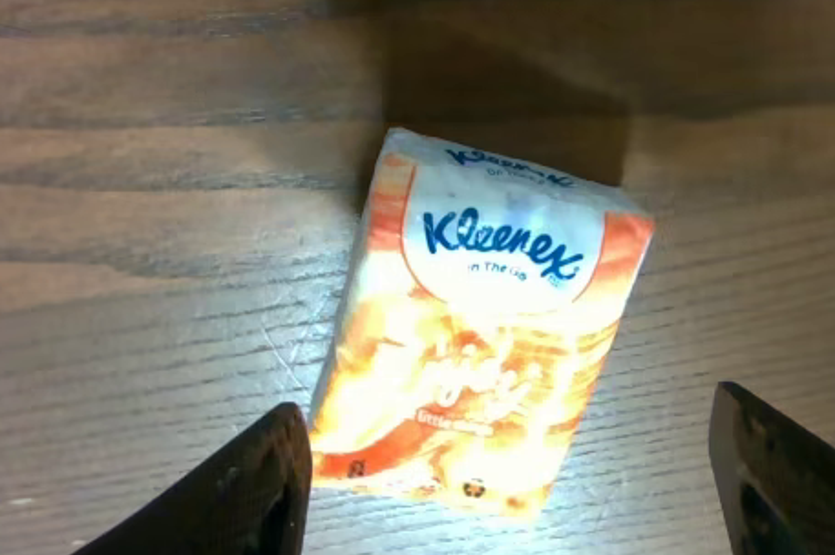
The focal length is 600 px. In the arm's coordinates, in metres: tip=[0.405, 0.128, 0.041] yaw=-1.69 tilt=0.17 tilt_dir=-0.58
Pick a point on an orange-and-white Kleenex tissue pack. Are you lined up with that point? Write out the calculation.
Orange-and-white Kleenex tissue pack: pixel (501, 251)
Where the gripper would land: (485, 384)
Error right in the picture ≈ 0.003 m
Error up in the picture ≈ 0.027 m
Picture right, in the arm's axes = (cos(yaw), sin(yaw)) = (cos(-1.69), sin(-1.69)) = (-0.119, -0.993)
Picture up, in the arm's axes = (-sin(yaw), cos(yaw)) = (0.993, -0.119)
Move = error right · picture right + error up · picture up = 0.003 · (-0.119, -0.993) + 0.027 · (0.993, -0.119) = (0.026, -0.006) m
Goal = tip + move = (0.405, 0.128) + (0.026, -0.006) = (0.431, 0.122) m
Distance to move = √(0.026² + (-0.006)²) = 0.027 m
Lined up (within 0.02 m)? 0.027 ≥ 0.02, so no
